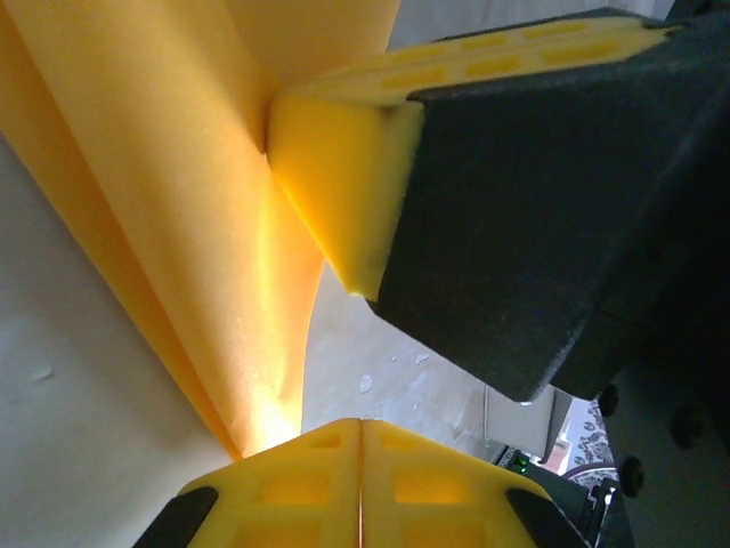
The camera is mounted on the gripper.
**Question:** i need the depth for pixel 219,380
Report lengths in cm. Number only.
**Answer:** 9.1

**Question:** Straight-line distance, pixel 667,328 to pixel 219,380? Report lengths in cm. Number only.
**Answer:** 8.2

**Question:** Distance between pixel 367,251 and the folded paper at 172,183 please
Report lengths in cm. Number only.
**Answer:** 3.5

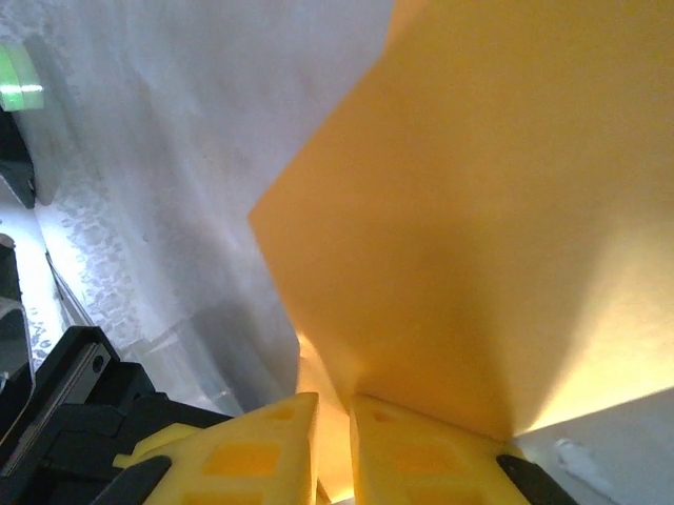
**Question:** i need the depth for the paper at 474,210
Report lengths in cm. Number only.
**Answer:** 5.8

**Question:** Straight-line distance, pixel 315,302 to the paper at 474,210? Report lengths in cm. Number only.
**Answer:** 4.2

**Question:** Distance between pixel 535,102 and pixel 240,260 please
Report lengths in cm. Number only.
**Answer:** 9.1

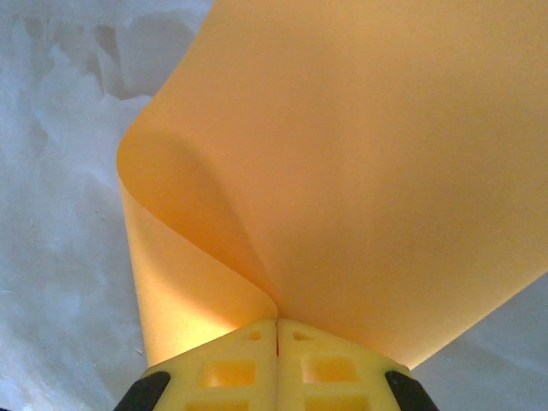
**Question:** i need the depth for pixel 280,279
Report lengths in cm. Number only.
**Answer:** 9.0

**Question:** Straight-line distance, pixel 280,279 to the paper at 342,163? Report lengths in cm. Number only.
**Answer:** 3.4

**Question:** Distance between pixel 528,76 and pixel 187,84 please
Report lengths in cm. Number only.
**Answer:** 8.0

